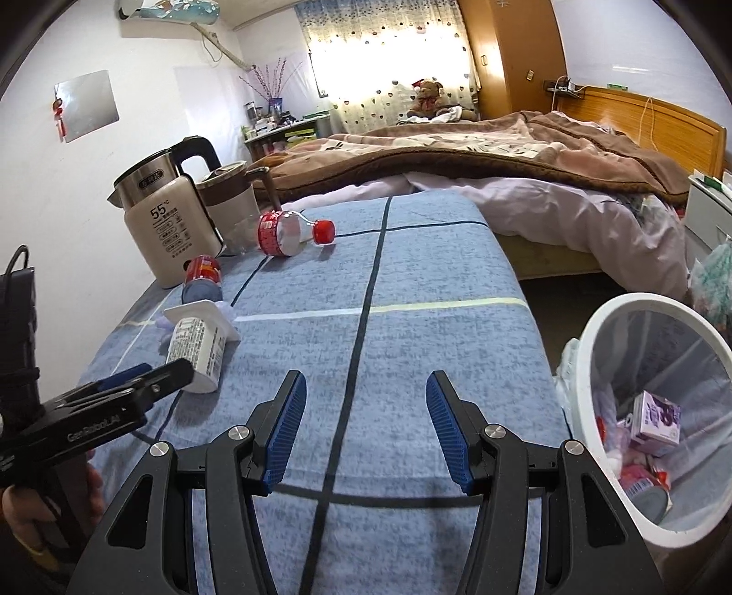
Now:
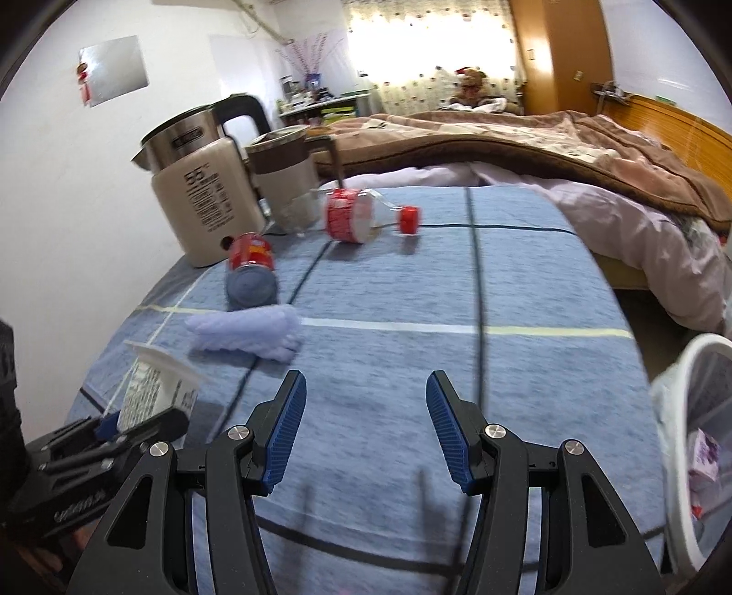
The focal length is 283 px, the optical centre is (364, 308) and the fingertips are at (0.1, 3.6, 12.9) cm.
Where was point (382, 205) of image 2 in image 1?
[304, 222]
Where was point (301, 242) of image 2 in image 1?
[244, 260]
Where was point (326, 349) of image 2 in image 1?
[251, 336]
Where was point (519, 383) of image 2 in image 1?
[391, 347]
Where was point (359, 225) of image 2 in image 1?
[288, 241]
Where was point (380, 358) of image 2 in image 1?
[286, 338]
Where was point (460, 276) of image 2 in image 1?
[359, 272]
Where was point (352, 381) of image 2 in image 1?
[264, 356]
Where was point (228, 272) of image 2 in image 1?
[183, 287]
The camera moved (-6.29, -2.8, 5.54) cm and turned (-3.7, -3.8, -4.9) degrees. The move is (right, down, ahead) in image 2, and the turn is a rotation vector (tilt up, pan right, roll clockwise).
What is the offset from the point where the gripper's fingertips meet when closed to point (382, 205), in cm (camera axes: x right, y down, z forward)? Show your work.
Same point in image 1: (304, 222)
Lens distortion: too large to triangulate
Depth ≈ 28.1 cm
Right of the camera ≈ 1.9 cm
Down from the camera ≈ -10.8 cm
Offset = (right, down, depth) − fingertips = (1.9, -10.8, 28.1) − (0.1, 3.6, 12.9) = (1.8, -14.4, 15.2) cm
Would closing now pinch that exact spot? no
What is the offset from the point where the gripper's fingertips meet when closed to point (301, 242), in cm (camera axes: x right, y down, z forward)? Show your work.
Same point in image 1: (244, 260)
Lens distortion: too large to triangulate
Depth ≈ 32.6 cm
Right of the camera ≈ -7.5 cm
Down from the camera ≈ -7.9 cm
Offset = (right, down, depth) − fingertips = (-7.5, -7.9, 32.6) − (0.1, 3.6, 12.9) = (-7.6, -11.5, 19.7) cm
Would closing now pinch that exact spot? no
